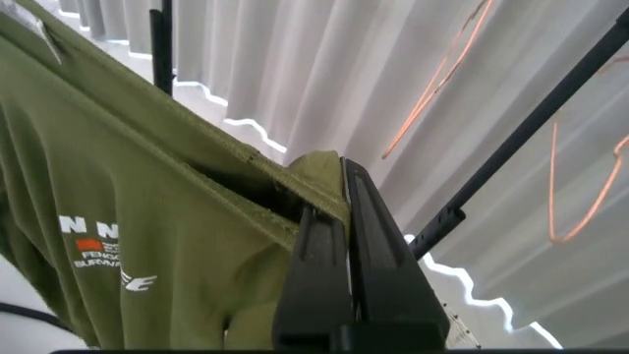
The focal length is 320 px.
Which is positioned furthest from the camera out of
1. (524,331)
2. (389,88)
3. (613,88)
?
(524,331)

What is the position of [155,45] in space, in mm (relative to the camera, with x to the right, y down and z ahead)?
(-364, -310, 736)

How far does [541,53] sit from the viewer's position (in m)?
0.88

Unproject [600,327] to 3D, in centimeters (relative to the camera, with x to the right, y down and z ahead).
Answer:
(107.6, 55.6, 116.6)

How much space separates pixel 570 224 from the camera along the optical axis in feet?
3.35

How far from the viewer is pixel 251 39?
1376 mm

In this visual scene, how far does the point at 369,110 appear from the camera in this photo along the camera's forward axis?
1238 millimetres

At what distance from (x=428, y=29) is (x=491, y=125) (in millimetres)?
370

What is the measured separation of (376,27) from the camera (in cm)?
107.2

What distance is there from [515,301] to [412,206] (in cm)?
57.9

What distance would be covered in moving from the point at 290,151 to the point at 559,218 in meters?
1.07

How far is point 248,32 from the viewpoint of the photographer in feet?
4.46

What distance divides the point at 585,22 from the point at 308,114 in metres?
0.93

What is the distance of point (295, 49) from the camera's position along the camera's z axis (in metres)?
1.28

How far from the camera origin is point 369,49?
44.33 inches

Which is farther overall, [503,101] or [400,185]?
[400,185]

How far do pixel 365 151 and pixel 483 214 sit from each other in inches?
20.23

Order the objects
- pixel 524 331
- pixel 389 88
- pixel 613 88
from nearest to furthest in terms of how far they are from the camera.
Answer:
1. pixel 613 88
2. pixel 389 88
3. pixel 524 331

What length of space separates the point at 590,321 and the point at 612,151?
70.1 cm

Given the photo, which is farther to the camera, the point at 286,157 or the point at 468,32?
the point at 286,157

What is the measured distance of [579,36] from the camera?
82.7 cm

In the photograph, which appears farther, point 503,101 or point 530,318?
point 530,318

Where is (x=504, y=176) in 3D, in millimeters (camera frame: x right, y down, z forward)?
(665, -7, 1088)
